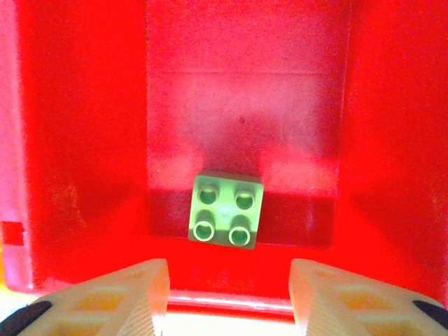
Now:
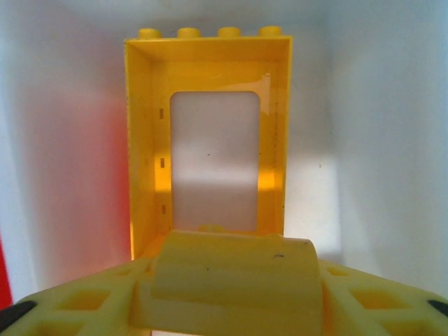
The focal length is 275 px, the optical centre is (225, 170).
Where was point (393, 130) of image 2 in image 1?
out of view
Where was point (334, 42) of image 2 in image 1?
out of view
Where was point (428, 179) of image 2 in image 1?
out of view
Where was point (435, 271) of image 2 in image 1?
out of view
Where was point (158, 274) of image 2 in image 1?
moved
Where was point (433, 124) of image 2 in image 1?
out of view
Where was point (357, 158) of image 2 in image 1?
out of view
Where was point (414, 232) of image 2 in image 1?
out of view
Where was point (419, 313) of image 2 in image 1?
on the gripper
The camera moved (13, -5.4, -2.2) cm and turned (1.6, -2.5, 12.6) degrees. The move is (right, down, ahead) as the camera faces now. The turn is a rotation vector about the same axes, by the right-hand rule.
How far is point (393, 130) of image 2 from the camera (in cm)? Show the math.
Same point in image 1: out of view, so can't triangulate
Estimated depth ≈ 13.2 cm
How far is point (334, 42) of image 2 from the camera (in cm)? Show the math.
Same point in image 1: out of view, so can't triangulate
Estimated depth ≈ 12.9 cm
